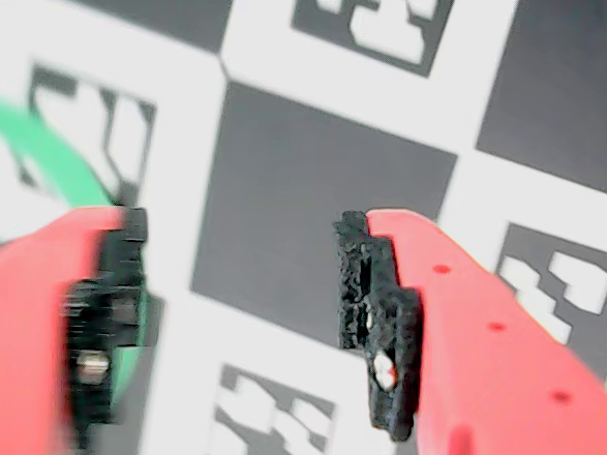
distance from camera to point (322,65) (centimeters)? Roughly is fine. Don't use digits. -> Twenty centimetres
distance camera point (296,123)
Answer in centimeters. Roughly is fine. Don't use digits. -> Twenty centimetres
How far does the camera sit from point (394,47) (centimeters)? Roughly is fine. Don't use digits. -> Nineteen centimetres
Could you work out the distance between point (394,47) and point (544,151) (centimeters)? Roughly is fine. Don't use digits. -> Five centimetres
